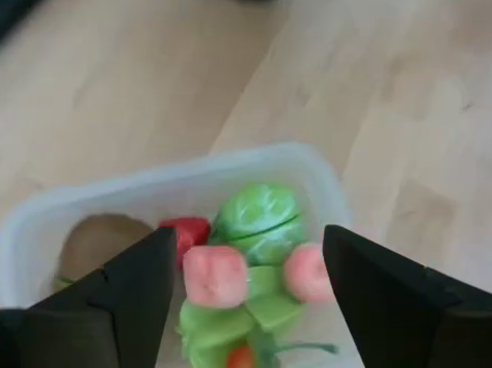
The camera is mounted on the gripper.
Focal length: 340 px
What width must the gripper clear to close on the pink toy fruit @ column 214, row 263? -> About 30 millimetres.
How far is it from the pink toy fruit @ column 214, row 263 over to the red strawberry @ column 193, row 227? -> About 25 millimetres.
